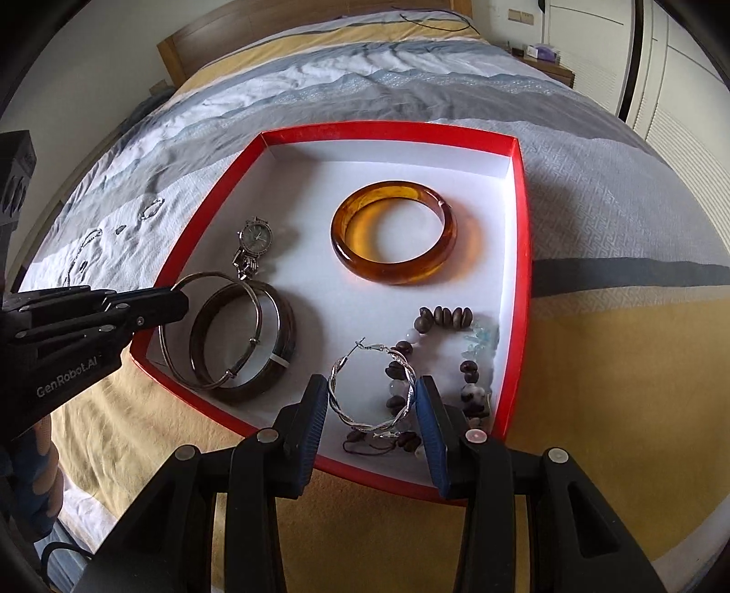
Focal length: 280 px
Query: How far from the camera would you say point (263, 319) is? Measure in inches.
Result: 6.2 in, roughly.
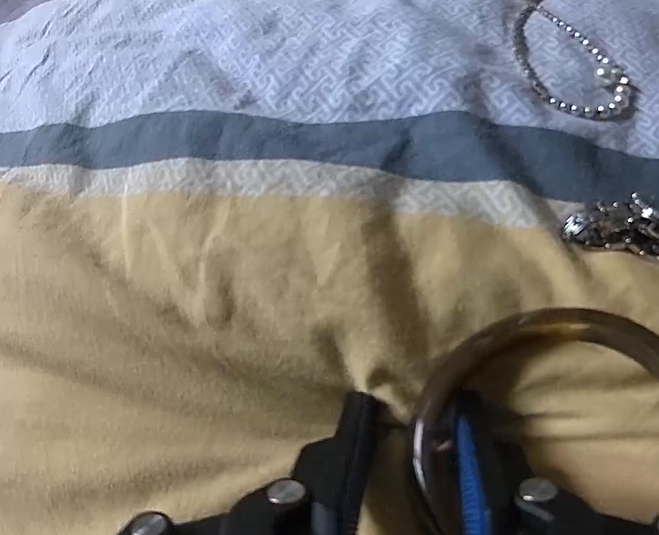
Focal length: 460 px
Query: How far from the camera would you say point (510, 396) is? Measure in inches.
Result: 3.8 in, roughly.
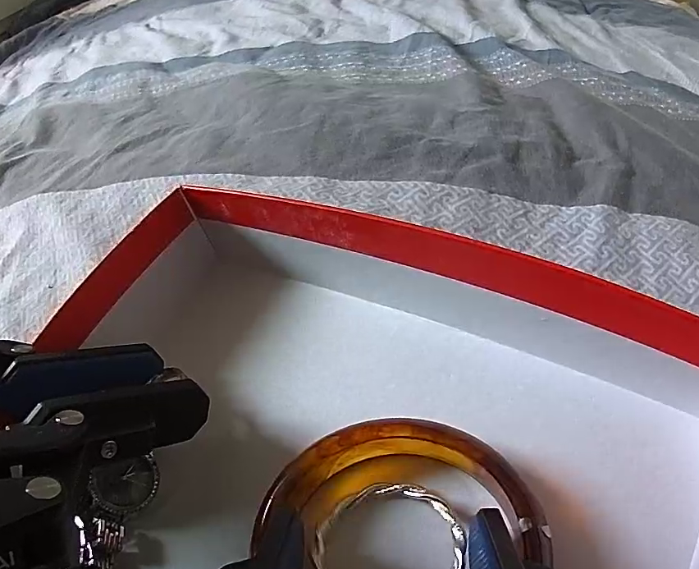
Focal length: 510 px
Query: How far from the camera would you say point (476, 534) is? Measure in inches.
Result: 3.9 in, roughly.
